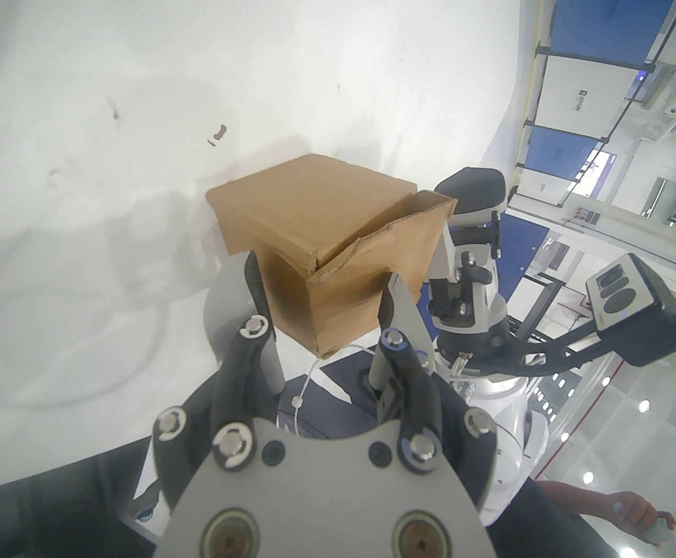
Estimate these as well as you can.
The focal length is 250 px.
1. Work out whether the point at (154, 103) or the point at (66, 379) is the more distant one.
the point at (66, 379)
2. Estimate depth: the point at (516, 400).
21.6 cm
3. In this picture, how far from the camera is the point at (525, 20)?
200.9 cm
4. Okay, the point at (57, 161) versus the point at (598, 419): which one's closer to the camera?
the point at (57, 161)
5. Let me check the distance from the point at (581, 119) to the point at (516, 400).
487.1 cm
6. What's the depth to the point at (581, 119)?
307.6 cm
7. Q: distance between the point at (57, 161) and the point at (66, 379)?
10.5 cm
